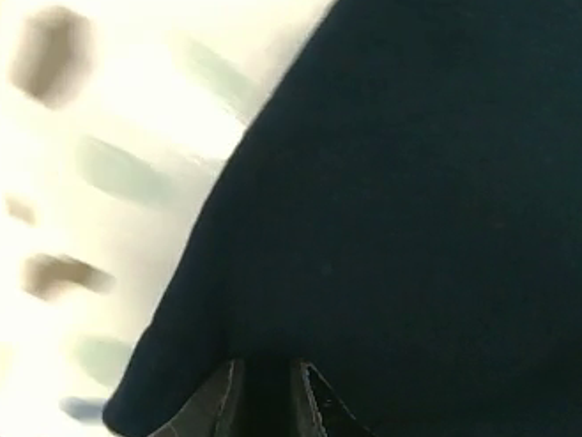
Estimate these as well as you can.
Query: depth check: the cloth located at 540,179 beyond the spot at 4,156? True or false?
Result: false
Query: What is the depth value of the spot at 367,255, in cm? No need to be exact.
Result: 14 centimeters.
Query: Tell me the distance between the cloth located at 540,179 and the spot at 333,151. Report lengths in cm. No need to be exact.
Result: The distance is about 4 centimeters.
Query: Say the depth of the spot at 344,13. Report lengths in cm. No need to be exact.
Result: That's 13 centimeters.
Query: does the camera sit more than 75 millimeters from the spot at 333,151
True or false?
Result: true
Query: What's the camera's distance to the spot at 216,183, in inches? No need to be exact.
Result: 6 inches or so.
